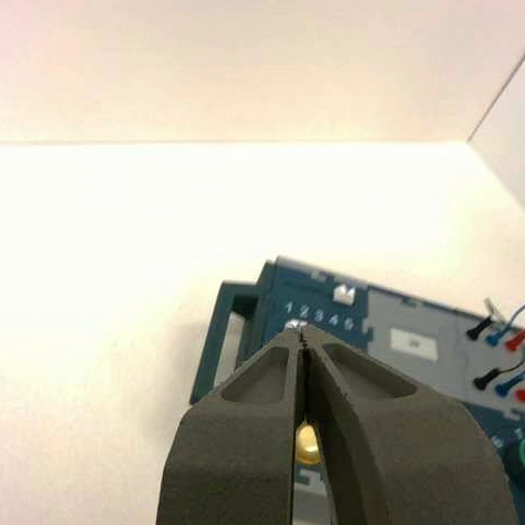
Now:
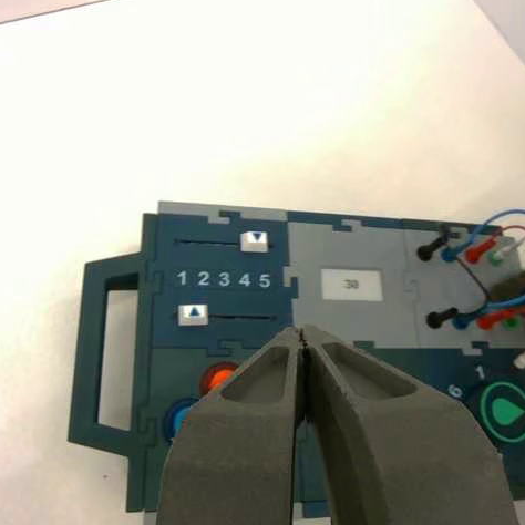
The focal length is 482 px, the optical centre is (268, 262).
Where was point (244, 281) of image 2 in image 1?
[333, 321]
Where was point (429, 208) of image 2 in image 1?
hidden
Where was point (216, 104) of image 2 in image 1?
[311, 219]
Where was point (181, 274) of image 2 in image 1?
[288, 304]
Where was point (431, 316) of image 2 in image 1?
[476, 379]
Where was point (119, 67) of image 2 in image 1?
[245, 183]
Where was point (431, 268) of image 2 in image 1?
[477, 346]
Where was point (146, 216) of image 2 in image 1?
[267, 264]
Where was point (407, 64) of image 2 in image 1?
[457, 221]
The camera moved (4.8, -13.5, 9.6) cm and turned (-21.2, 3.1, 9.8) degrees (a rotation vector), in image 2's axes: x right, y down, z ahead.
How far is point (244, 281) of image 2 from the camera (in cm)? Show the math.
Match in image 1: (333, 321)
Lens distortion: small
With the camera's turn undone = (333, 321) rotated by (21.2, -3.1, -9.8) degrees = (302, 131)
Parallax in y = 131 - 281 = -150 px
Pixels from centre = 131 - 262 = -131 px
Depth = (focal length * move down - pixels from centre * move ahead) / parallax = (482 * (-13.5) - (-131) * 9.6) / (-150) = (-6507 - (-1257.6)) / (-150) = -5249.4 / (-150) = 35.0 cm
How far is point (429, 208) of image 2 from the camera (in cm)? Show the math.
Match in image 1: hidden, so can't triangulate
Estimated depth ≈ 51.5 cm
